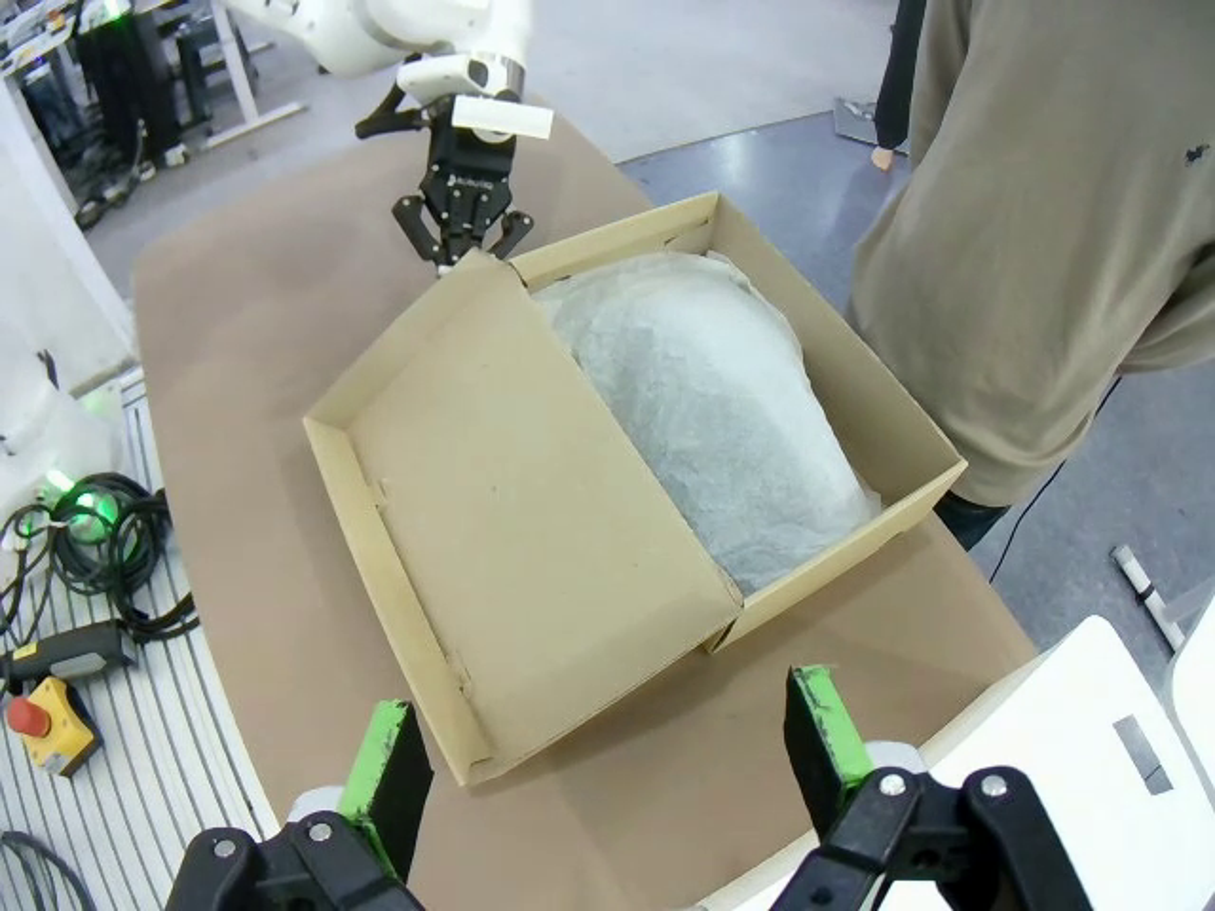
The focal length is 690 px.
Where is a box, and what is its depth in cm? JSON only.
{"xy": [538, 577], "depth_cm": 44.9}
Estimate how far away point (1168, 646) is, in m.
1.154
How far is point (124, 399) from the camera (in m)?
0.736
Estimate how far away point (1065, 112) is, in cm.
32.4
